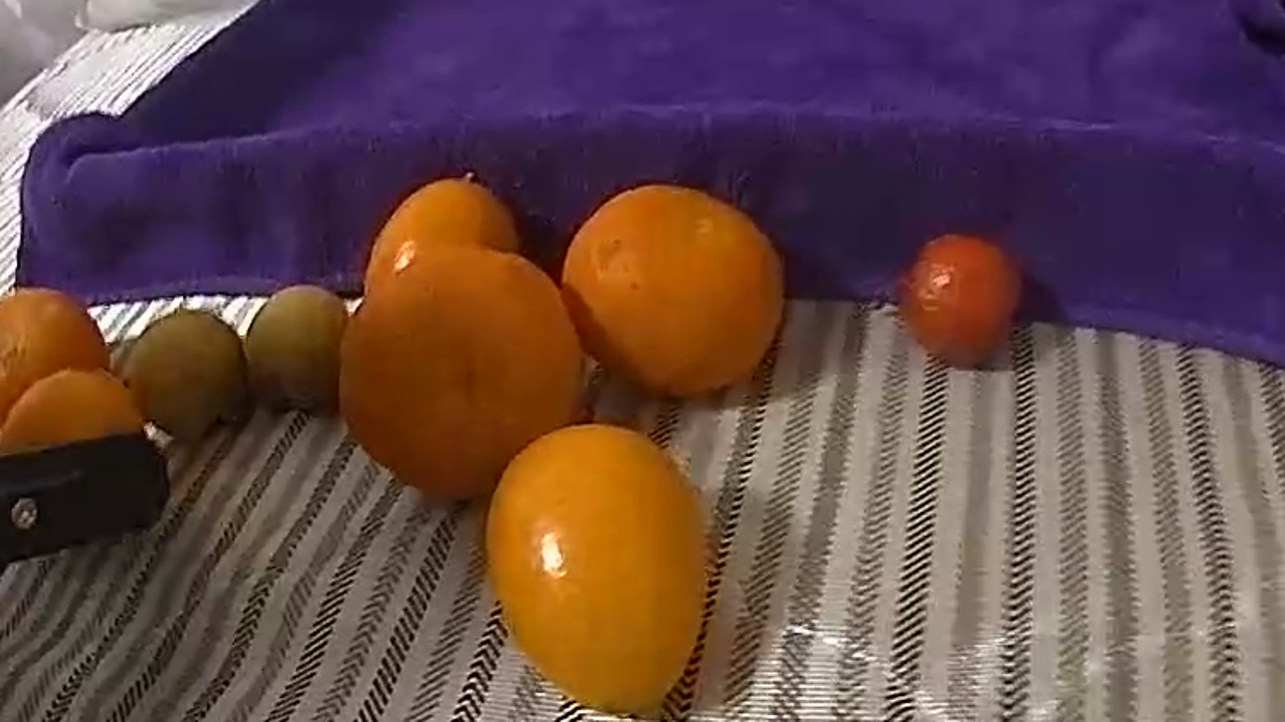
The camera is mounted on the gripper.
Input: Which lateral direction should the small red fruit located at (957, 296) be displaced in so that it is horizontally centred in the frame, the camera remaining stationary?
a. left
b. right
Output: a
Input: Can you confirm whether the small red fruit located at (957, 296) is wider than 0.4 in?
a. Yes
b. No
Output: a
